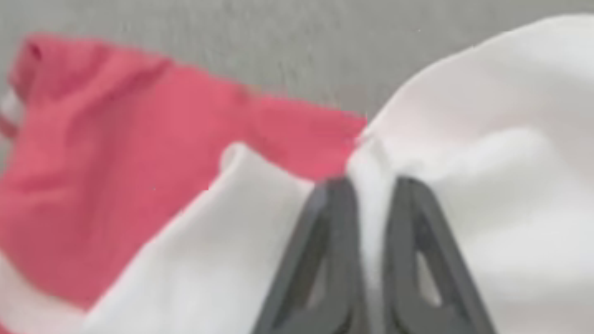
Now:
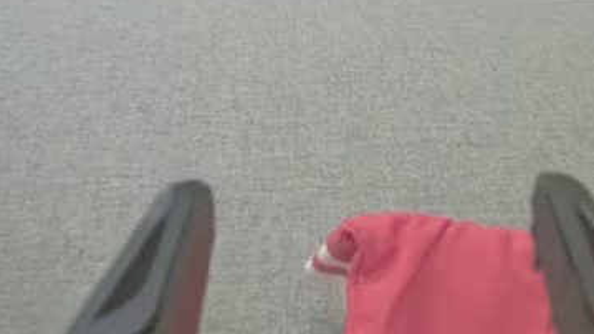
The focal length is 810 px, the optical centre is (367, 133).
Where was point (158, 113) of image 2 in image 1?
out of view
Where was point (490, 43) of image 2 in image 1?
out of view
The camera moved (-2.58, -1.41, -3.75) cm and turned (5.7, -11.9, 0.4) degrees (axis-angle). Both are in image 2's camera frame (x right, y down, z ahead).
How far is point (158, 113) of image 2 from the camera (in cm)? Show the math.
Same point in image 1: out of view, so can't triangulate
Depth ≈ 28.5 cm
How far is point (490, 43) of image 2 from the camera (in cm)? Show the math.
Same point in image 1: out of view, so can't triangulate
Depth ≈ 34.7 cm
